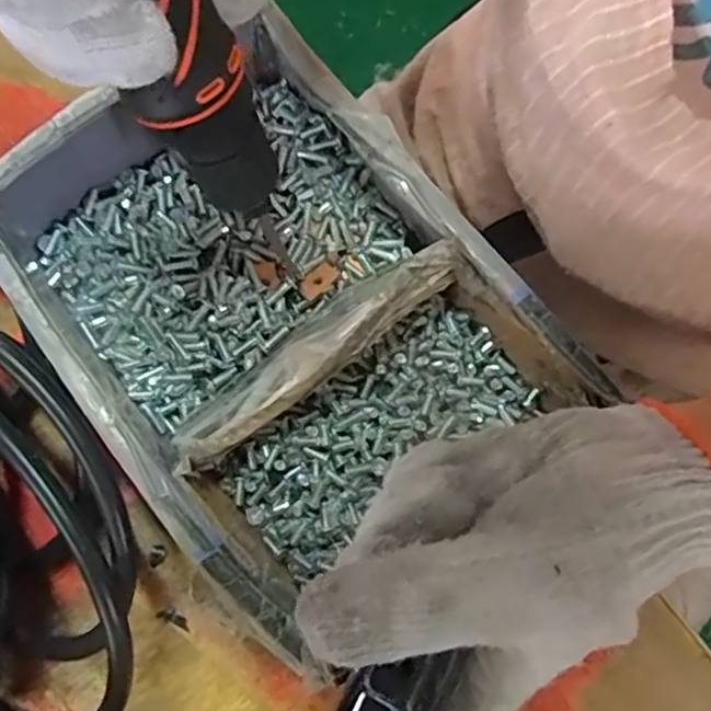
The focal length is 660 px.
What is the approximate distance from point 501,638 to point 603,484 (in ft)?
0.178

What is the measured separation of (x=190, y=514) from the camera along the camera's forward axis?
0.819ft

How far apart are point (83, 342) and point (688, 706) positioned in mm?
317

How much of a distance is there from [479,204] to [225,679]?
29.2 centimetres

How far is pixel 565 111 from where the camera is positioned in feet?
0.668

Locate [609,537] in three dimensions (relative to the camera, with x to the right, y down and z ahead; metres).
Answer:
(0.072, 0.052, 0.193)

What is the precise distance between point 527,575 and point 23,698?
0.778 feet

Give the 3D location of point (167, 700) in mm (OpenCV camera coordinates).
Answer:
(-85, 155, 288)

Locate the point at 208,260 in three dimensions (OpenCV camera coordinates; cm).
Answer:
(-7.3, -4.7, 32.2)

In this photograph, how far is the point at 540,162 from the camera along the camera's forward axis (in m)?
0.238

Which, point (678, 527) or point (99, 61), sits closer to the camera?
point (99, 61)

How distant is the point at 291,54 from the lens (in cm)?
28.8

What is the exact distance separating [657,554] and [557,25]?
15.9cm

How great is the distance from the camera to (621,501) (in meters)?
0.199

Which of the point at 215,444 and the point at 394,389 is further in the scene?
the point at 394,389

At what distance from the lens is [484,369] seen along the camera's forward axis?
30.5 centimetres

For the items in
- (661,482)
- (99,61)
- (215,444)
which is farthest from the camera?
(215,444)

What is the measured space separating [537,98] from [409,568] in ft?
0.495

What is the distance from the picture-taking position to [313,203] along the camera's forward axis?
0.328 metres

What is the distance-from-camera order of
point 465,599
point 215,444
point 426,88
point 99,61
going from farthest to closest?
point 426,88, point 215,444, point 465,599, point 99,61

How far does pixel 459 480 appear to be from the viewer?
0.209 meters

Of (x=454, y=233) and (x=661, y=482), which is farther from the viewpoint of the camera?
(x=454, y=233)

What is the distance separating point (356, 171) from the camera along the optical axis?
330 mm
